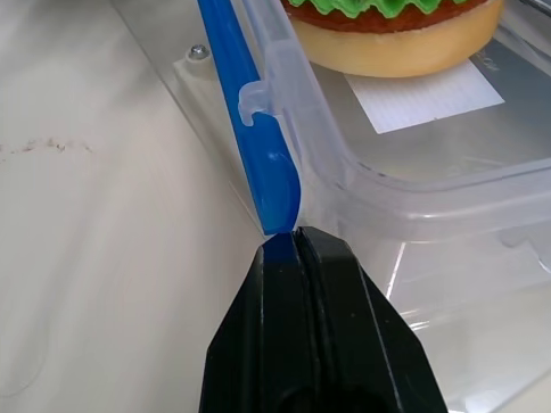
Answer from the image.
1. Depth ordering question: the spot at pixel (85, 29) in front of the blue clip at (232, 82) relative to the camera?
No.
2. What's the depth of the spot at pixel (252, 164) in this frame? (in mm) Tell me briefly.
Roughly 112 mm from the viewpoint.
3. depth of the spot at pixel (216, 59)
(in mm) Tell me briefly.
The camera is 134 mm from the spot at pixel (216, 59).
